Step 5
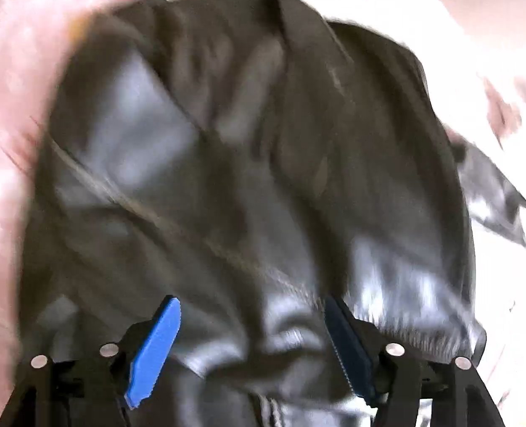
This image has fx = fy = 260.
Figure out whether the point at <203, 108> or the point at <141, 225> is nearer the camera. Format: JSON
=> {"value": "point at <141, 225>"}
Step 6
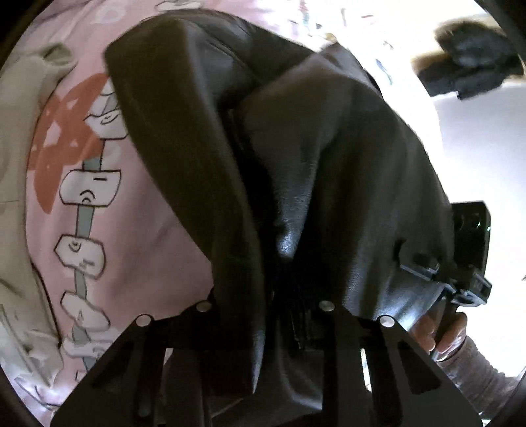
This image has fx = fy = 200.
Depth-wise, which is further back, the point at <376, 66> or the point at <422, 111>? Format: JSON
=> {"value": "point at <422, 111>"}
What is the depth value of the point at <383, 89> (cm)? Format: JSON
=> {"value_cm": 57.5}
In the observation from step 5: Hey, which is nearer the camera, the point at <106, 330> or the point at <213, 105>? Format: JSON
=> {"value": "point at <106, 330>"}
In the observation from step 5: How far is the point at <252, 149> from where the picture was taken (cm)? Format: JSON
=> {"value_cm": 25.4}
